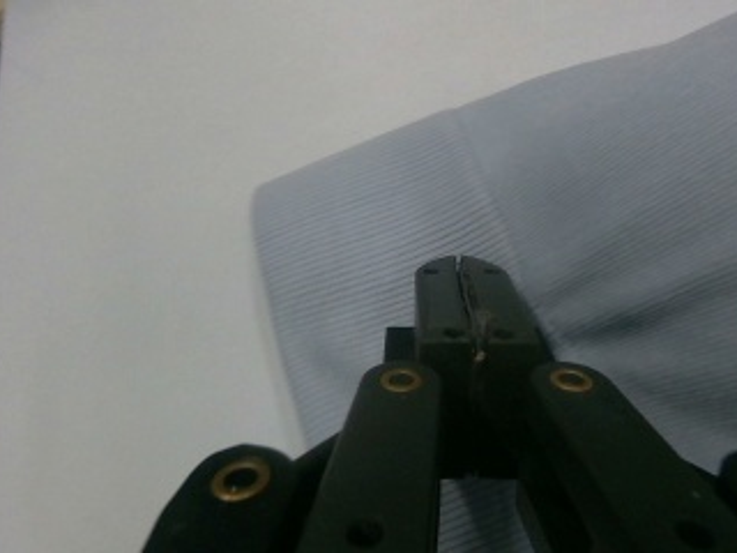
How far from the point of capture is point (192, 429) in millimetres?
123

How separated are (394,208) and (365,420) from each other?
79 mm

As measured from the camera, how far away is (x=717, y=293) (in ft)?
0.328

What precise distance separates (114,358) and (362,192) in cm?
7.9

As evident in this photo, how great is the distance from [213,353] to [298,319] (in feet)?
0.077

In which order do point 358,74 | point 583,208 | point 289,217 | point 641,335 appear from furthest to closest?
point 358,74, point 289,217, point 583,208, point 641,335

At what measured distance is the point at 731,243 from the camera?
10.2 centimetres

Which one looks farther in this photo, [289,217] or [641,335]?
[289,217]

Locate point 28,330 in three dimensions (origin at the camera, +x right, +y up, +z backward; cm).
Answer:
(-9.3, -1.5, -14.5)

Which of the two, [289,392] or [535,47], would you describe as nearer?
[289,392]

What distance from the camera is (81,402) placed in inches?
5.21

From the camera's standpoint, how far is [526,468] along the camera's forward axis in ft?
0.241

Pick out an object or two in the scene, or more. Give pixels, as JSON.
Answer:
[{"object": "ribbed cloth", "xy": [666, 173]}]

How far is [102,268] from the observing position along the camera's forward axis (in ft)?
0.492

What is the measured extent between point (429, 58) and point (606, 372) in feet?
0.393

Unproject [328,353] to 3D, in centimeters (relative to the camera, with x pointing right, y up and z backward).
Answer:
(-0.9, -1.7, -11.3)

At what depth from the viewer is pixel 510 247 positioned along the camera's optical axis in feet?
0.390

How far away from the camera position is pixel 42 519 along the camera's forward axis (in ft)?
0.397
